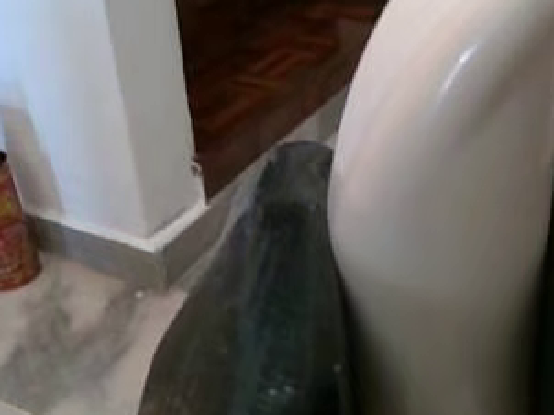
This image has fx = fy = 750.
### Camera-to-surface at (371,291) range?
Roughly 65 millimeters

### How far away from the viewer does the surface at (142,164) sit?
Roughly 1160 millimeters

### If you stretched a string from the surface at (17,296) straight to the surface at (371,291), how long would it be?
Roughly 1319 millimeters

### What distance is the surface at (37,412) from the camera at?
Roughly 1076 millimeters

### is the surface at (85,8) nearer to camera compared to the surface at (342,257)
No

### Tell me how far into the scene the surface at (17,296) sits, measured from the camera.
Roughly 1301 millimeters

### What depth does the camera see the surface at (131,8) at?
Roughly 1041 millimeters

